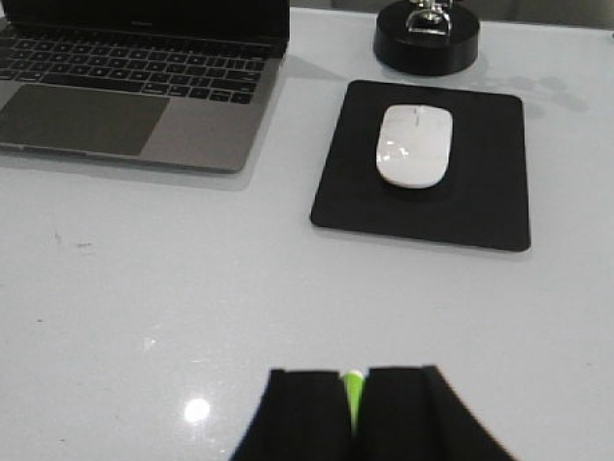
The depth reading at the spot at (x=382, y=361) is 40.4 centimetres.
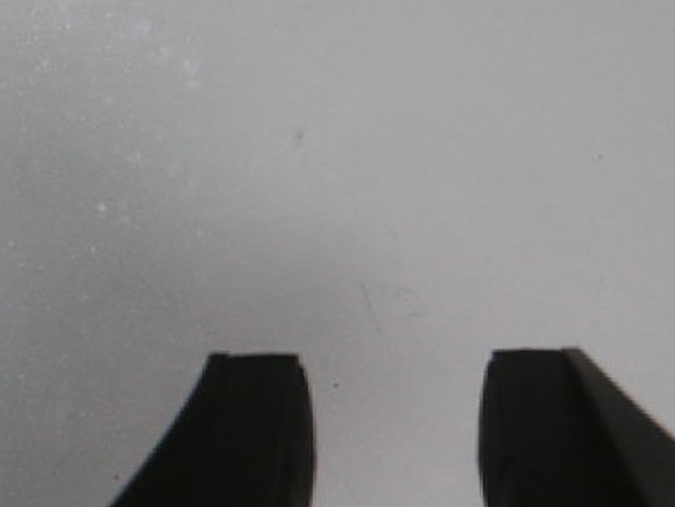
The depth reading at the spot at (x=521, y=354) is 10.9 centimetres.
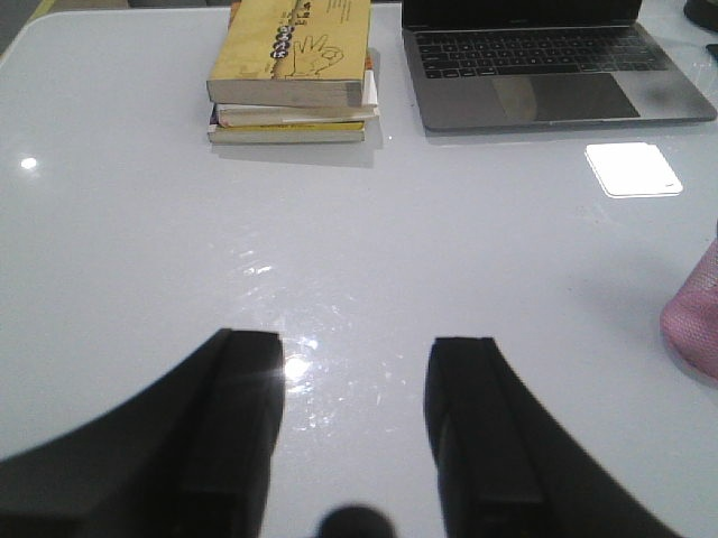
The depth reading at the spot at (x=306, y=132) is 53.7 centimetres.
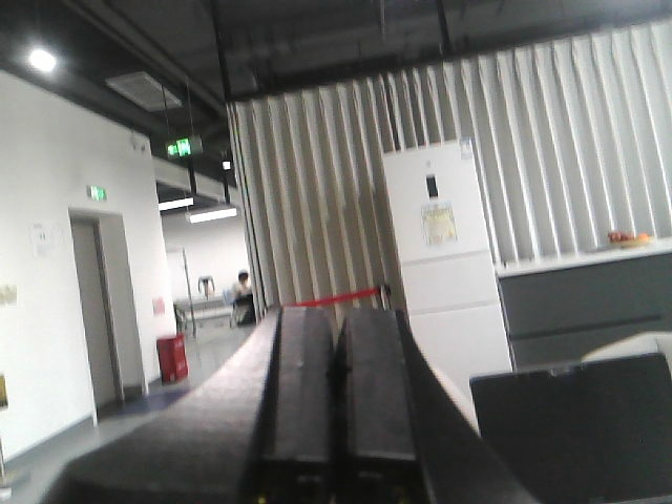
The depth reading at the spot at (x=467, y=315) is 336.0 centimetres.
